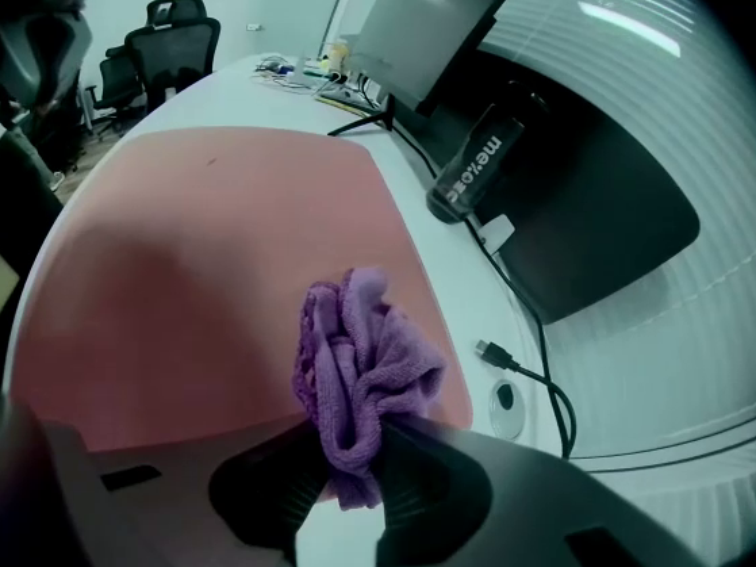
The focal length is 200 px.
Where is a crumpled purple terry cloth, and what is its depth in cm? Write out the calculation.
Pixel: (363, 359)
Edge pixels: (305, 411), (442, 355)
Apparent size = √((442 − 305)² + (411 − 355)²) = 148 px
True size ≈ 7.4 cm
Distance = focal length × true size / apparent size = 200 × 7.4 / 148 = 10.0 cm
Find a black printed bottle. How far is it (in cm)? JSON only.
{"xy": [474, 164], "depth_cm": 19.0}
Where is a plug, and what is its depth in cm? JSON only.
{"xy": [498, 356], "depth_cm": 16.8}
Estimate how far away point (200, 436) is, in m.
0.09
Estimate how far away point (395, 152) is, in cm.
33.7
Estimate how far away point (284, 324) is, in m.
0.14
